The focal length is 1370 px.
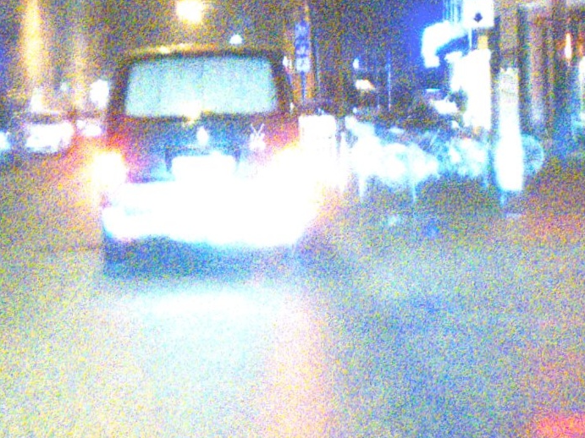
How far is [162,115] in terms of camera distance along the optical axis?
1158cm

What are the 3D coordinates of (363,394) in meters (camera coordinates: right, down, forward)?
(0.37, 0.88, 7.31)

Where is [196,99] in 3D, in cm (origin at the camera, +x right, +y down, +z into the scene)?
(-82, -98, 1165)

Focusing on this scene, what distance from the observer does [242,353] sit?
830cm

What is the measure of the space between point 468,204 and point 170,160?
29.4 ft

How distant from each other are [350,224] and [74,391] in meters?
9.52

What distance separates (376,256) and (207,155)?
7.40ft

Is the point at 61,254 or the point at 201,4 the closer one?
the point at 201,4

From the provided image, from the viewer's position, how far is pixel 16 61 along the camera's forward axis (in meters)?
65.2

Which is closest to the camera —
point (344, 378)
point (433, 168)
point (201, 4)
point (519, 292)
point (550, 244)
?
point (344, 378)

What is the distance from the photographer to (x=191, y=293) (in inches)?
430

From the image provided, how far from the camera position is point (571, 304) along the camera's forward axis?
10070 mm

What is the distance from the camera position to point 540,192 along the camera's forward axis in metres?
20.3

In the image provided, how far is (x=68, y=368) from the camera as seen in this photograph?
782 cm

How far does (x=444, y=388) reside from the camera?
7.40 metres

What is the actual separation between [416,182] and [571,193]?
4812mm

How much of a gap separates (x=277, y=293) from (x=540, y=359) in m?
3.26

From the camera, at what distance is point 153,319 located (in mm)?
9534

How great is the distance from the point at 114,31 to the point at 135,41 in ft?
0.62

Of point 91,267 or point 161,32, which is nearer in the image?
point 161,32

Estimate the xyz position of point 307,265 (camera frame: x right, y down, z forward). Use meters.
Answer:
(0.13, 0.39, 12.20)

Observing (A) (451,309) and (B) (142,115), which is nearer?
(A) (451,309)

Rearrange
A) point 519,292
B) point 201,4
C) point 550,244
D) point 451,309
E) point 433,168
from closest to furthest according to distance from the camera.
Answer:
point 451,309, point 519,292, point 201,4, point 550,244, point 433,168
